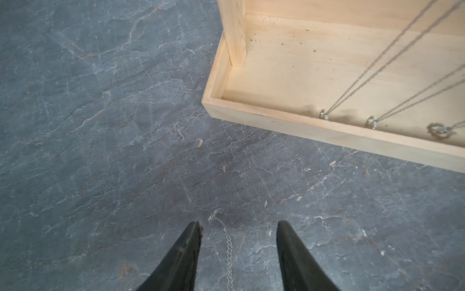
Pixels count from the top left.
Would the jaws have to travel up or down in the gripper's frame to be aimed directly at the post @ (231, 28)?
up
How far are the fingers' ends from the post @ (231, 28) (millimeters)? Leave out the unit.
160
